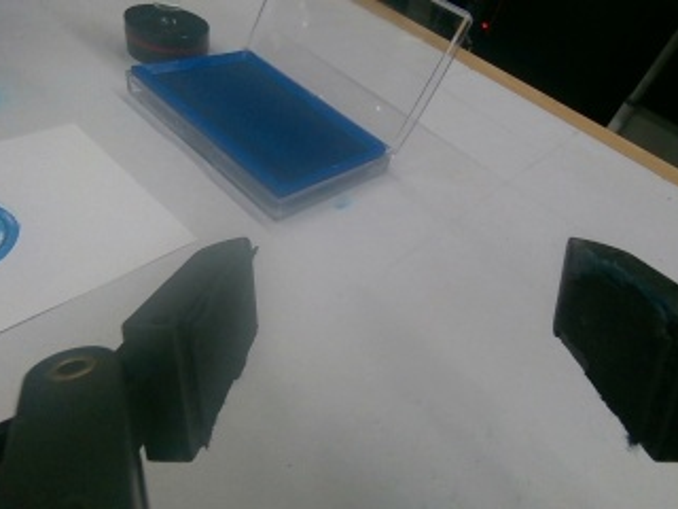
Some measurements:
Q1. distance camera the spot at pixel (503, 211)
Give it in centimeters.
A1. 27.7 centimeters

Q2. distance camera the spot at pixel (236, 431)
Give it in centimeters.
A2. 15.2 centimeters

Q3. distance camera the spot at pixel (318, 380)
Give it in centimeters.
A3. 17.1 centimeters

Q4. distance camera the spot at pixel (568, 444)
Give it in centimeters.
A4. 17.3 centimeters

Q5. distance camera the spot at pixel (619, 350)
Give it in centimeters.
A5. 7.5 centimeters

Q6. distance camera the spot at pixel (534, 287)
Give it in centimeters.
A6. 23.4 centimeters

